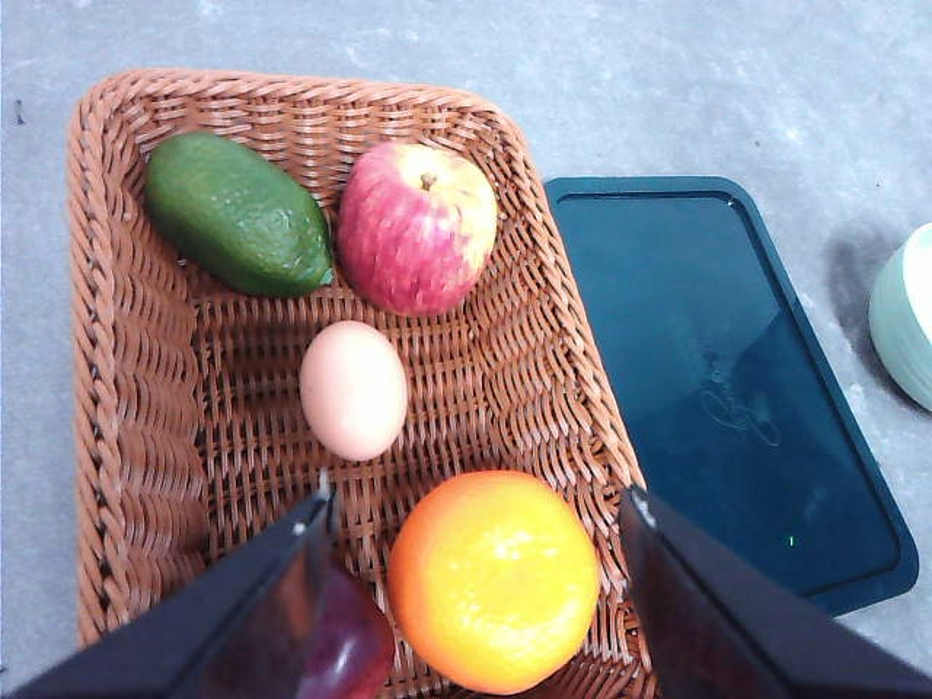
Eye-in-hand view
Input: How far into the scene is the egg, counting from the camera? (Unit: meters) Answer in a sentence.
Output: Its depth is about 0.261 metres.
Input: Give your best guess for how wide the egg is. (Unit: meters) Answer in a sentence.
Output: That'd be about 0.043 metres.
